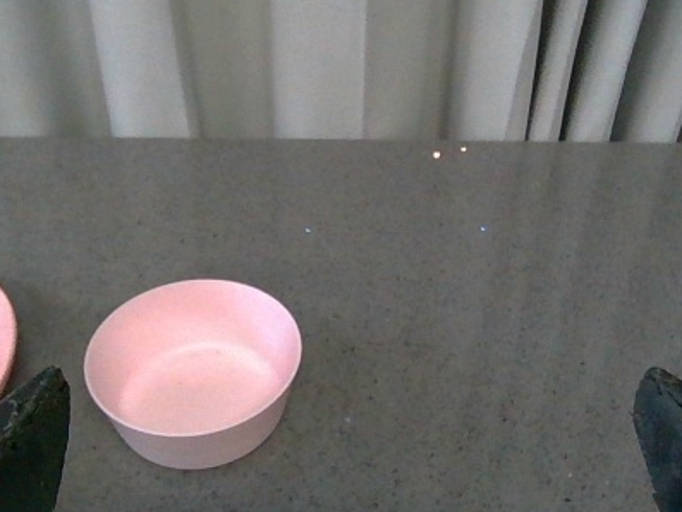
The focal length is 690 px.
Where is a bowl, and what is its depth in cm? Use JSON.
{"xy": [194, 361], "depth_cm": 43.8}
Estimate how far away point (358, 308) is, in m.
0.488
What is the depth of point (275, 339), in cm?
42.3
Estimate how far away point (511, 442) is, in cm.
38.8
